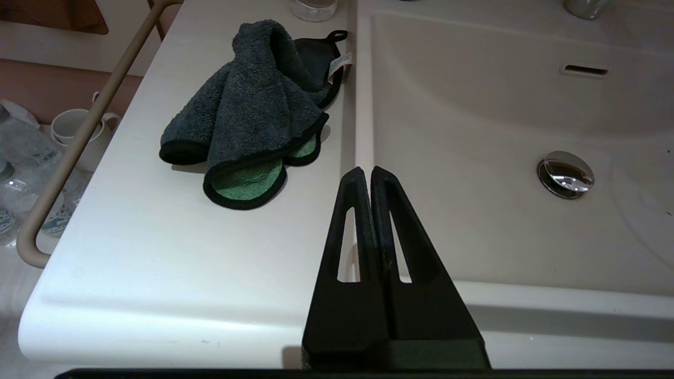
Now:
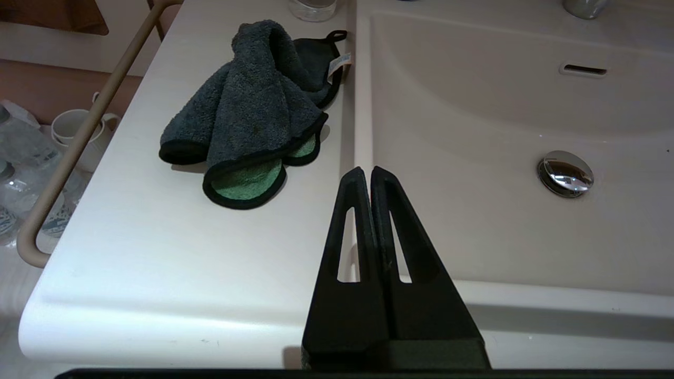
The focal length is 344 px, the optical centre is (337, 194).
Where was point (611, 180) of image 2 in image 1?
[611, 181]
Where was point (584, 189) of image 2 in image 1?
[585, 190]
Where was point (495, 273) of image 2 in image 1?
[495, 274]
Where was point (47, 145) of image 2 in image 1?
[46, 144]
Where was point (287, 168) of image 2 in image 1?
[288, 169]
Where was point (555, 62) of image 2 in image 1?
[555, 62]
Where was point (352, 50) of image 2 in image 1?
[353, 50]
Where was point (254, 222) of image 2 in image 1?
[255, 222]
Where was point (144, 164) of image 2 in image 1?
[144, 164]
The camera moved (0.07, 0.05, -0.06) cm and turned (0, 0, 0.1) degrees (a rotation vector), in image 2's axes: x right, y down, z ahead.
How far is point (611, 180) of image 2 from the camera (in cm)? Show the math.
In image 1: (611, 181)
Lens distortion: small
Corrected for the turn = (611, 181) rotated by (0, 0, -0.1) degrees = (611, 181)
Shift in y = 181 - 180 = 1 px, too small to triangulate
Depth by eye ≈ 42.8 cm
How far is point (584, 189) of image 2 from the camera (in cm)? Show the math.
In image 1: (585, 190)
Lens distortion: small
Corrected for the turn = (585, 190) rotated by (0, 0, -0.1) degrees = (585, 190)
Shift in x = 585 - 584 = 1 px, too small to triangulate
Depth by eye ≈ 41.4 cm
